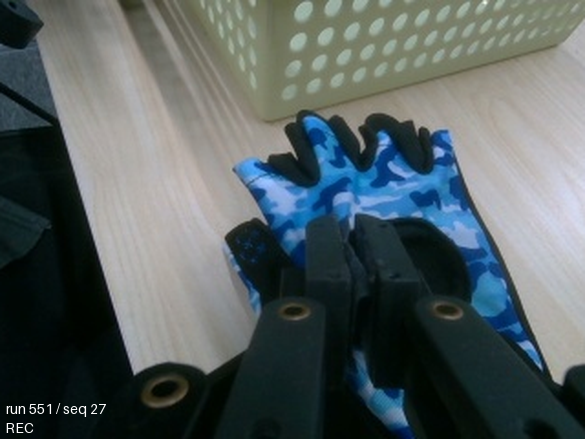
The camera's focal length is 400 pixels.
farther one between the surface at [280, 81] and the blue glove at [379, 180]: the surface at [280, 81]
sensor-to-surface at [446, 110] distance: 254mm
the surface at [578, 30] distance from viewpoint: 327mm
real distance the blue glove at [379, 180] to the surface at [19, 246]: 269mm
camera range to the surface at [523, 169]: 238mm
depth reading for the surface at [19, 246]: 283mm
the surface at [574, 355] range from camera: 181mm
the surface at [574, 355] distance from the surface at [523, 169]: 111mm
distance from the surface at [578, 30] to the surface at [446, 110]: 185mm
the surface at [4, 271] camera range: 271mm
